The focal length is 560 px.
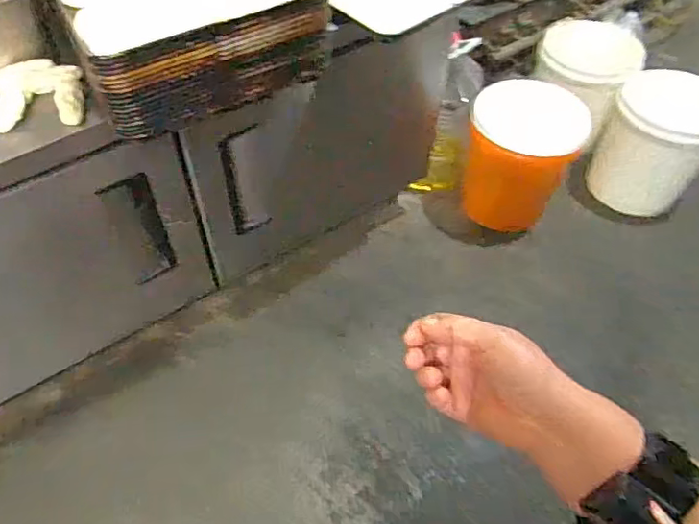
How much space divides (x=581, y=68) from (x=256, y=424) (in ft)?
4.789

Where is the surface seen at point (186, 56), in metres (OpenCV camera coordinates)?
(-0.251, -0.317, 0.814)

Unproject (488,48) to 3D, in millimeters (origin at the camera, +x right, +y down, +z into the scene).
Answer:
(464, -727, 1903)

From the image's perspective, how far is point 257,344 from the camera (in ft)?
5.100

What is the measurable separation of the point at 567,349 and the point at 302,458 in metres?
0.959

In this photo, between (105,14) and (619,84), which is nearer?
(105,14)

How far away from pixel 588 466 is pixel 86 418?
1300 millimetres

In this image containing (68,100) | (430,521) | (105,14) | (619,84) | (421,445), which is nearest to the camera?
(105,14)

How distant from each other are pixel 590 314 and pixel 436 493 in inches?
32.16

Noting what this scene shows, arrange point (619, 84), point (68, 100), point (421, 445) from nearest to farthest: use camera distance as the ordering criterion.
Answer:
1. point (68, 100)
2. point (421, 445)
3. point (619, 84)

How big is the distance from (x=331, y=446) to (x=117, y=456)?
531 millimetres

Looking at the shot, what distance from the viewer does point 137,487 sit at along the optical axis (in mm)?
1330

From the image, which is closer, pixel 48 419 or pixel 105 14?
pixel 105 14

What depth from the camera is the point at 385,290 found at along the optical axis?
1.795 meters

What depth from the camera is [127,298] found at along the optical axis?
1.445 meters

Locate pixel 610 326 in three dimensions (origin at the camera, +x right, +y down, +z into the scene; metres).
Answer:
(0.776, 0.190, 1.783)

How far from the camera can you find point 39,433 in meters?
1.338

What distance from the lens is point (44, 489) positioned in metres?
1.291

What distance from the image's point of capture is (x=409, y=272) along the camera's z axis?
182.8 centimetres

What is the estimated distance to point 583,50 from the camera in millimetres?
1785

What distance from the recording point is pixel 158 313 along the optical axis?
4.853 feet

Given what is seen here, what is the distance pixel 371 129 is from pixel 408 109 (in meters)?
0.121

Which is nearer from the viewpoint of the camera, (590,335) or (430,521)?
(430,521)
